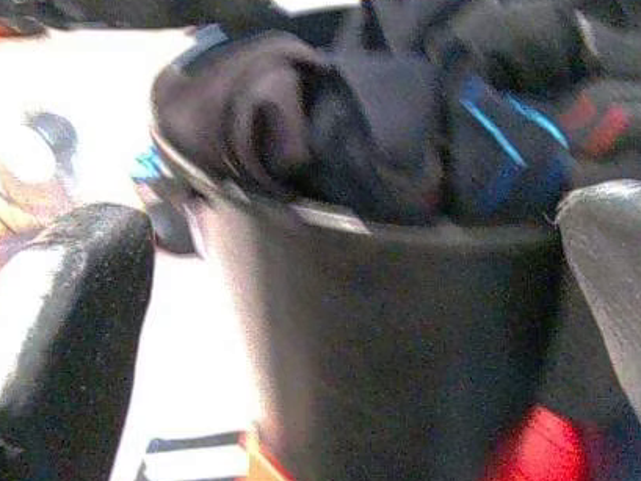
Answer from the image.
How far back from the lens is the surface at (204, 130), in millimeters? 284 mm
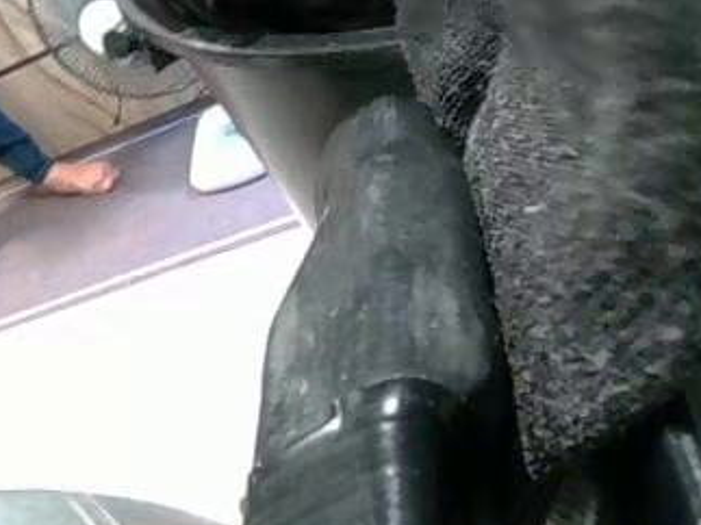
How far back from the lens is the surface at (148, 20), in millimeters? 352 mm
